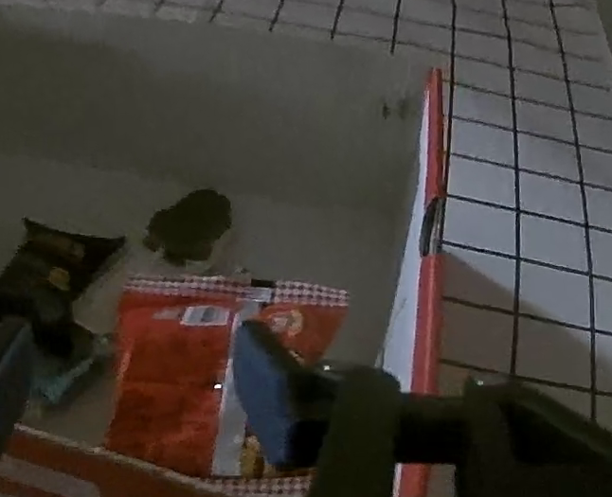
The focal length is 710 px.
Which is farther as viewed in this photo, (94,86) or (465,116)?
(465,116)

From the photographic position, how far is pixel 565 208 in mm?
420

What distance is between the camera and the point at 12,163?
39.3 cm

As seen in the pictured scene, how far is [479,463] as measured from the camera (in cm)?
7.6

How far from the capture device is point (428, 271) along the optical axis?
0.246m

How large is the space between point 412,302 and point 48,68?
0.760 ft

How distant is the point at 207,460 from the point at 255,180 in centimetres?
17.7

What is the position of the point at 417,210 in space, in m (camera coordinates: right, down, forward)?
(0.047, -0.015, 0.292)

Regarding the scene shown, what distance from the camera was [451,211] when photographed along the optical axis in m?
0.410

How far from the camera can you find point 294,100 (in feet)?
1.136

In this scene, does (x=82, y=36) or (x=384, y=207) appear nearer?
(x=82, y=36)

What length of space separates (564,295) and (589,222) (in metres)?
0.064

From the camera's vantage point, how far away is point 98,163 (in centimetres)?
39.2

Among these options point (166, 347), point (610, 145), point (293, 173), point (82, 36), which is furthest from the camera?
point (610, 145)

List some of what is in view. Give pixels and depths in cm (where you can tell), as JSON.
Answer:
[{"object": "red snack bag", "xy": [188, 360], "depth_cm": 27.2}, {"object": "open orange-and-white cardboard box", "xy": [419, 208]}, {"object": "dark snack packet", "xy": [46, 265], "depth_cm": 31.6}]

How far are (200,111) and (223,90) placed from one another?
19mm

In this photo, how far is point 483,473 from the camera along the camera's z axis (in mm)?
74

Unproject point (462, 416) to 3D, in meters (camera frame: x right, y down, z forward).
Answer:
(0.021, 0.022, 0.090)
